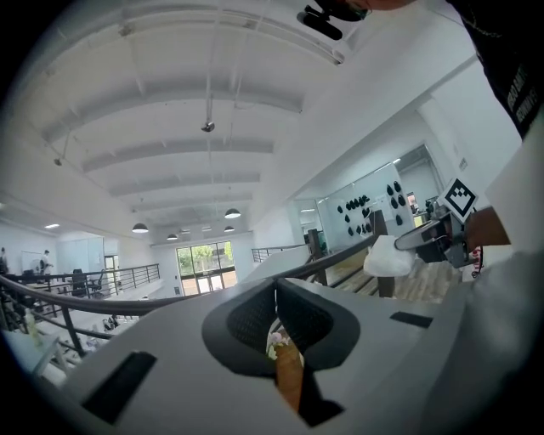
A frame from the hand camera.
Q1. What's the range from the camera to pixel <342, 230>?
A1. 3.79 metres

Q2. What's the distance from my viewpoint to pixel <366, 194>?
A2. 2.95 metres

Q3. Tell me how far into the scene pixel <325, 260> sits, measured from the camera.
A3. 0.85 metres

